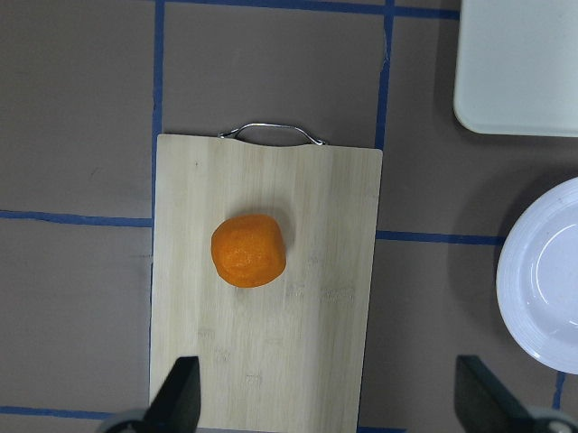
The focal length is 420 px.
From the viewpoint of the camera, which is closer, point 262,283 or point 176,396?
point 176,396

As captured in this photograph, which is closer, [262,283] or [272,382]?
[262,283]

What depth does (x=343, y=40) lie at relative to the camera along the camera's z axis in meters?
0.441

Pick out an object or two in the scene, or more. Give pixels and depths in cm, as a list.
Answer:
- orange [248,252]: 39.8 cm
- board [316,326]: 47.2 cm

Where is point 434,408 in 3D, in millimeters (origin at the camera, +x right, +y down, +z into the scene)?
(169, 230, 497)

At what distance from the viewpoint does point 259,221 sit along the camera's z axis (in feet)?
1.369

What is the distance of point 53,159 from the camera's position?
0.456 meters

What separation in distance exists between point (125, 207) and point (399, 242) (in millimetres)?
308

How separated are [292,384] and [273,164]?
0.253 m

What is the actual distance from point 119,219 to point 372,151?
288mm

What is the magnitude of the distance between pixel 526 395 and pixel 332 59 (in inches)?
17.81

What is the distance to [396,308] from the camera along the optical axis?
0.480 meters

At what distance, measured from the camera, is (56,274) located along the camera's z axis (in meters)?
0.473

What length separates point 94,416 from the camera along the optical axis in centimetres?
49.6

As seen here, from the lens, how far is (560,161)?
461 mm

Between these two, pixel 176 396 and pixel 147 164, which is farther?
pixel 147 164

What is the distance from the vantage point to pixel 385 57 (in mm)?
444

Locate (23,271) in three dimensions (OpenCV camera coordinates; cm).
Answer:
(-30.6, 6.4, 47.2)
